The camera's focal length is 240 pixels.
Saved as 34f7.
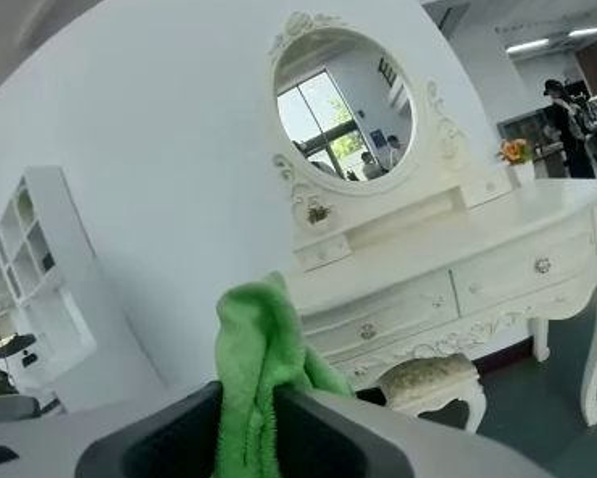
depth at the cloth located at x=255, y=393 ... 90 millimeters
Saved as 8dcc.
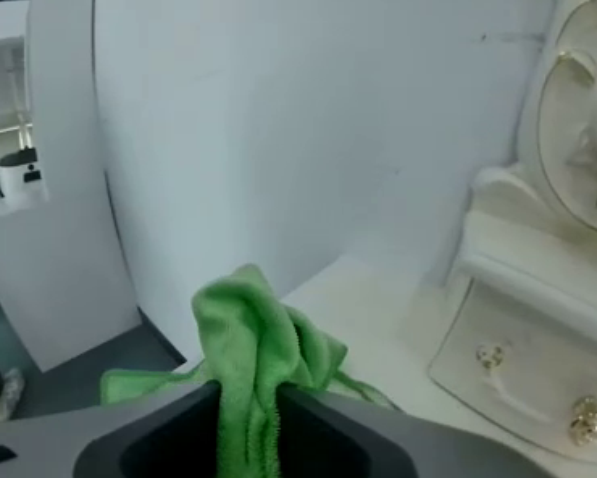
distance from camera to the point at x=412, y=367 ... 152 millimeters
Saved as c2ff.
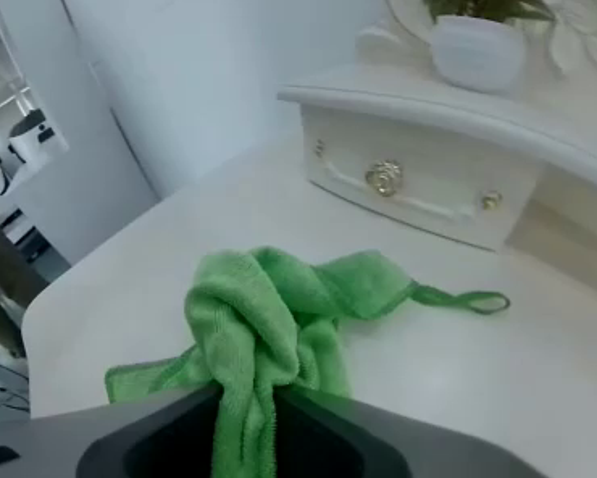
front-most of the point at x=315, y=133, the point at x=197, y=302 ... the point at x=197, y=302
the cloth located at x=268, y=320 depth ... 99 millimeters
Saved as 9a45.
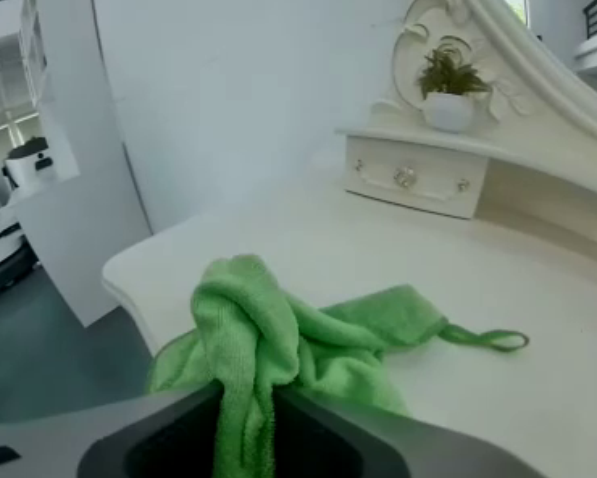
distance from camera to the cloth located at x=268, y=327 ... 100 millimeters
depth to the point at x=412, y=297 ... 144 millimeters
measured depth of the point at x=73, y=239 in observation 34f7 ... 1037 millimeters
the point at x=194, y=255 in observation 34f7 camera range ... 1036 millimeters
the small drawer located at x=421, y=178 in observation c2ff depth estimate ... 153 millimeters
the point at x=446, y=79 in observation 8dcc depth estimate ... 203 millimeters
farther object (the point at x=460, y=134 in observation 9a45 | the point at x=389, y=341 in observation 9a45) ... the point at x=460, y=134 in observation 9a45
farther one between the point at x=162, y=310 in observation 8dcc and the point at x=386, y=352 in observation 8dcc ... the point at x=162, y=310 in observation 8dcc
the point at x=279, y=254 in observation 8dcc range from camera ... 387 millimeters
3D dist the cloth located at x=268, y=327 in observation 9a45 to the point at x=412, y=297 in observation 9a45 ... 93 millimeters
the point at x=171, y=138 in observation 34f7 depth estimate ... 958 millimeters
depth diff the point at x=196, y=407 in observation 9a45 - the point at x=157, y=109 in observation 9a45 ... -650 millimeters
